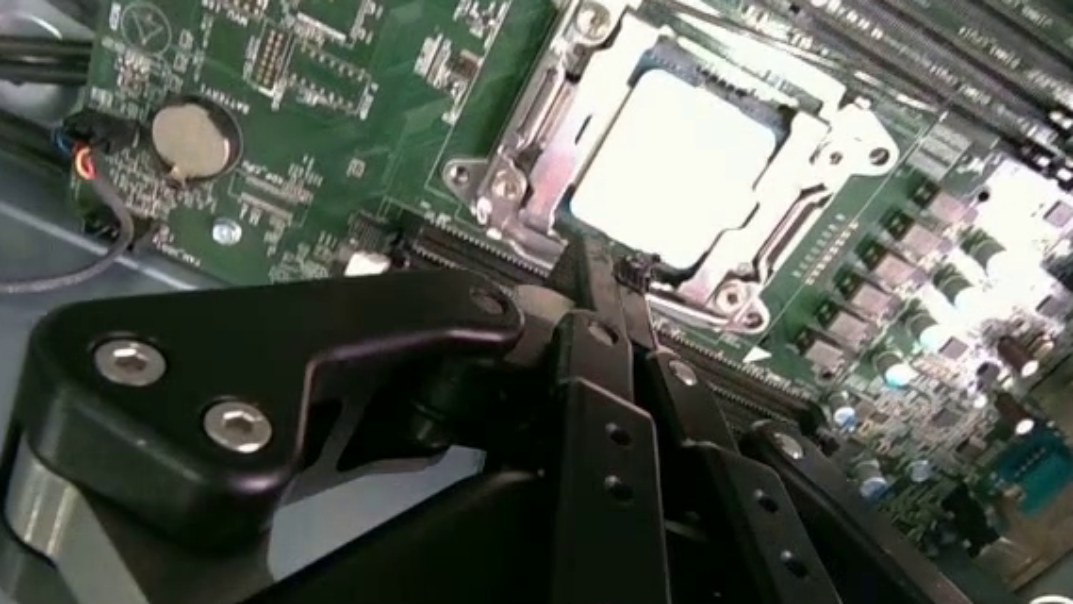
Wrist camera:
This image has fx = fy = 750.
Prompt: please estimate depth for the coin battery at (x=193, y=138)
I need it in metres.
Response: 0.191

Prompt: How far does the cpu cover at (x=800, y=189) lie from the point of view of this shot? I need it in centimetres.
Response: 19.5

